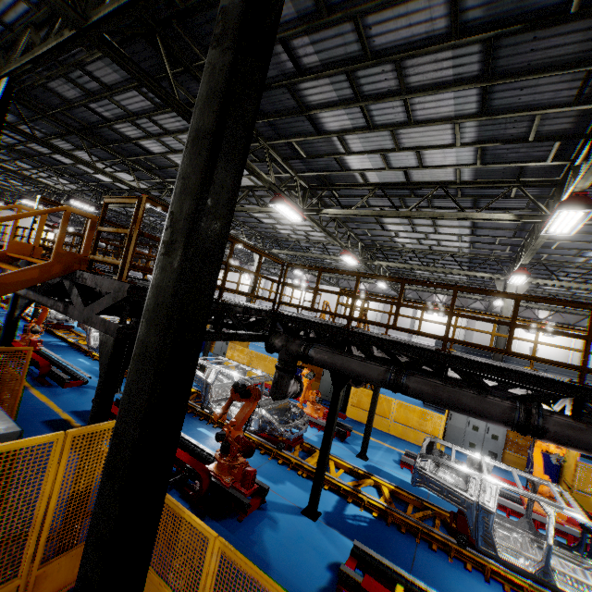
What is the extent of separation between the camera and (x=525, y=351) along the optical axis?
25.5 metres

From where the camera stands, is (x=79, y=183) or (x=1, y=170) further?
(x=1, y=170)

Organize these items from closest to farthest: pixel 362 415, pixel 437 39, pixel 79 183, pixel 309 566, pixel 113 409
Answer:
pixel 437 39
pixel 309 566
pixel 113 409
pixel 362 415
pixel 79 183

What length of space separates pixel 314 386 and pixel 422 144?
1335 cm

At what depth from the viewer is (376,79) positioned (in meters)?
5.88

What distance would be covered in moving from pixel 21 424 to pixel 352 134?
37.0ft

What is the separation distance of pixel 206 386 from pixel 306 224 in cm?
1039

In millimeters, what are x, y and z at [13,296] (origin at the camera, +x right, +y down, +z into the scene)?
(-5952, 10, 6234)

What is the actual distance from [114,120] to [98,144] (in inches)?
106

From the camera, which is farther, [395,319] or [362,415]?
[362,415]

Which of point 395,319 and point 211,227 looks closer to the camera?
point 211,227

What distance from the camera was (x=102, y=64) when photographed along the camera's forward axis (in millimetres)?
7277

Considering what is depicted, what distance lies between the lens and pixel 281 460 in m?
8.49

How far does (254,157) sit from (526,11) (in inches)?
299

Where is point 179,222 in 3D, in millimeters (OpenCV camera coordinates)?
(-1032, -654, 2631)

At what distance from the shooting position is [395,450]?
11.2 m

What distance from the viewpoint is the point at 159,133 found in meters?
10.1

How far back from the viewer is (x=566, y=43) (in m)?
4.46

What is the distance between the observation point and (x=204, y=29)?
5.64 meters

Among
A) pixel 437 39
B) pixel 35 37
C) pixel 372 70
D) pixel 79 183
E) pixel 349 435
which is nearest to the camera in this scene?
pixel 437 39

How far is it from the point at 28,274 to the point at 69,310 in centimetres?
78

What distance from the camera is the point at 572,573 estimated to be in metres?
5.91

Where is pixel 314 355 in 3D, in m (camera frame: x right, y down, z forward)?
(0.41, 1.30, 6.45)
